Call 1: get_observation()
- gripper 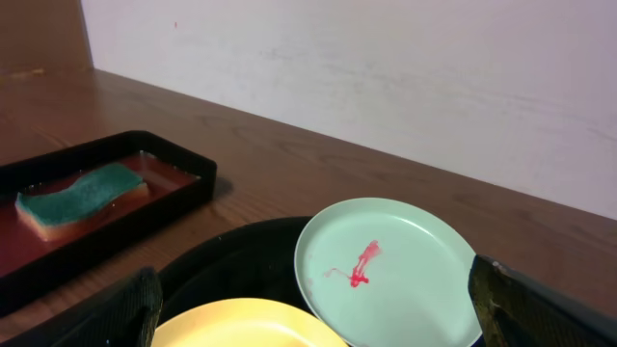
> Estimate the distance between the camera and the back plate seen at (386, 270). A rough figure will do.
That's 32 centimetres.
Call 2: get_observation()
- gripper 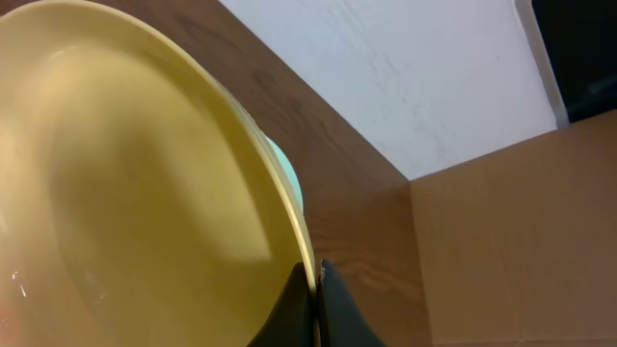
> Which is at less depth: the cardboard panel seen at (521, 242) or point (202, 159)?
Point (202, 159) is closest.
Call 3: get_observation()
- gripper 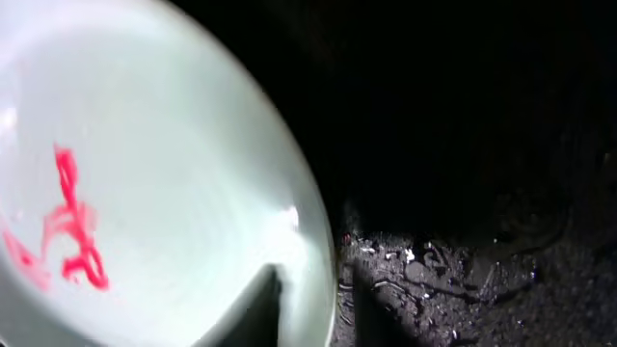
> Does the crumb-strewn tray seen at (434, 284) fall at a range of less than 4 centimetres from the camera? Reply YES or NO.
NO
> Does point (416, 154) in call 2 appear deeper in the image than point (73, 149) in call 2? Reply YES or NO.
YES
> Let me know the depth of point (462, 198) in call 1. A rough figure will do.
Approximately 51 centimetres.
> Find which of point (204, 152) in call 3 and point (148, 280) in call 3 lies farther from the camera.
Point (148, 280) in call 3, I'd say.
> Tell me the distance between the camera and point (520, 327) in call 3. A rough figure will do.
The depth is 10 centimetres.
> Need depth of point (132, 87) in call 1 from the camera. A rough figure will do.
81 centimetres or so.
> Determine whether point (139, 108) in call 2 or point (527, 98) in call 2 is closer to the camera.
Point (139, 108) in call 2, I think.
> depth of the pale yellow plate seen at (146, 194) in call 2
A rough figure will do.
Roughly 11 centimetres.
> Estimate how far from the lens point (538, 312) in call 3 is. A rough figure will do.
Approximately 10 centimetres.
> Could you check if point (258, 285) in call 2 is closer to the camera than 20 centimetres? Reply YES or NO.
YES
